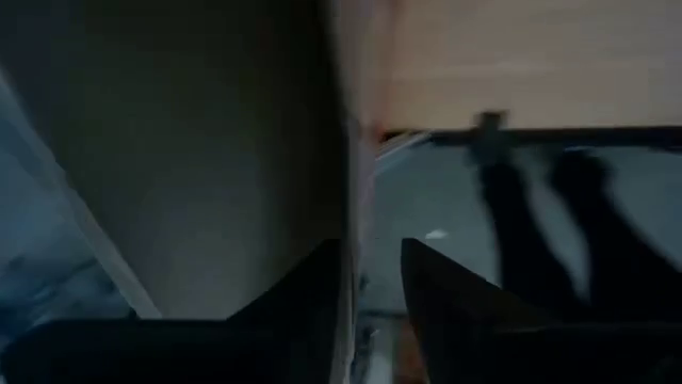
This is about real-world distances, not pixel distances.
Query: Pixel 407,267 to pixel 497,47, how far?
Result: roughly 26.2 cm
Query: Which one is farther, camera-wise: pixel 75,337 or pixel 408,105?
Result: pixel 408,105
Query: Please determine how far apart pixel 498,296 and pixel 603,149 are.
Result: roughly 34.1 cm
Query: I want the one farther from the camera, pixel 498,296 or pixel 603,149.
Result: pixel 603,149
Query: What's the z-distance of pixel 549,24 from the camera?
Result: roughly 26.5 cm
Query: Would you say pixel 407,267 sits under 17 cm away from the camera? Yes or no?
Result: yes
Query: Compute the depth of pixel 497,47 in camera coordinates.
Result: roughly 28.4 cm
